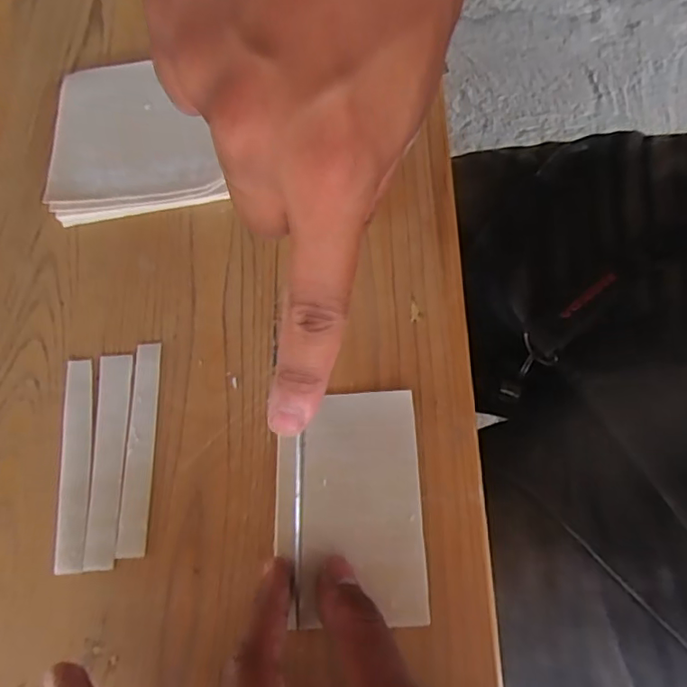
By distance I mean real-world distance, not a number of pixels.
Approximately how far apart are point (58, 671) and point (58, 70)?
1.087 feet

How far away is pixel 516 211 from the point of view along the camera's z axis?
0.42 metres

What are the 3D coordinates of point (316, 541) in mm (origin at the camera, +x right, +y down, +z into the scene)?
(-12, 86, 243)

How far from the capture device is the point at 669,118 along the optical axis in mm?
1237

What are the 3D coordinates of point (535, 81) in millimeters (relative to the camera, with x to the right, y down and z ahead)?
(435, -594, 1268)

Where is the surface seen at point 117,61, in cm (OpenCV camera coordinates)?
(-13.8, -17.3, 34.3)

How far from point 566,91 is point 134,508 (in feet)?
4.33

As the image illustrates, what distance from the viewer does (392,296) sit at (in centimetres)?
28.4

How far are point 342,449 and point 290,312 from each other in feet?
0.31

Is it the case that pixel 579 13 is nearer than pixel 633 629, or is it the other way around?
pixel 633 629

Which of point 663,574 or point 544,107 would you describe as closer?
point 663,574

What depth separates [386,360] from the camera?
0.27 metres

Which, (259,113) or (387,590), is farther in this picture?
(387,590)

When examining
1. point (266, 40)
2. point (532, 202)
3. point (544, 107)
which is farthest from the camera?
point (544, 107)

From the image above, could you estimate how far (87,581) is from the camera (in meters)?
0.24

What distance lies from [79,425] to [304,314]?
14.9 centimetres

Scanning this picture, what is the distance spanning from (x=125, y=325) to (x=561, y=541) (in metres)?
0.28

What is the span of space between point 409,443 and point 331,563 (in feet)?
0.20

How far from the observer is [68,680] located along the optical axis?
0.20 meters

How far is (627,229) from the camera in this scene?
1.194 ft

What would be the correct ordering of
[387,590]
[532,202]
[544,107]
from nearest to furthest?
[387,590]
[532,202]
[544,107]

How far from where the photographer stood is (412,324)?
27.9 cm

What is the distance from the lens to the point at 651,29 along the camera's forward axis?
1.32 metres
